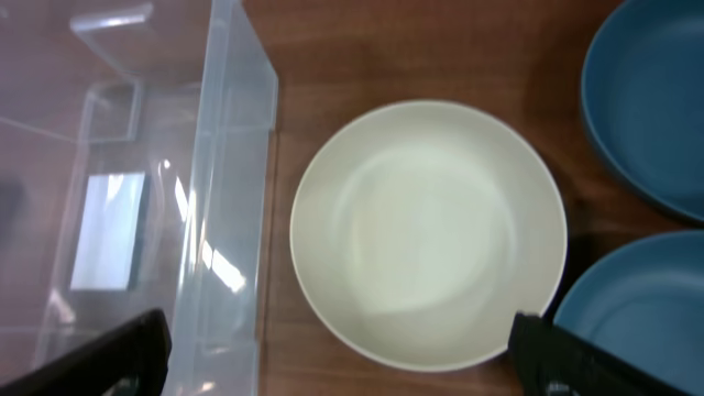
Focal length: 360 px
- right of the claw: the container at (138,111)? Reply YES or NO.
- NO.
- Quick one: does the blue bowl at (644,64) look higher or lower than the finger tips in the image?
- Higher.
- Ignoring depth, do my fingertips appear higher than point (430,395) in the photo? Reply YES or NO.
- YES.
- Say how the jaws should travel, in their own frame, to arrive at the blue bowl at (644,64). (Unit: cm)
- Right 24.8 centimetres, up 4.9 centimetres and forward 24.9 centimetres.
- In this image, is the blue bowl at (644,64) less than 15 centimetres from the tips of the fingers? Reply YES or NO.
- NO.
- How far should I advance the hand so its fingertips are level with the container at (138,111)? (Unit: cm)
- Approximately 33.1 centimetres.
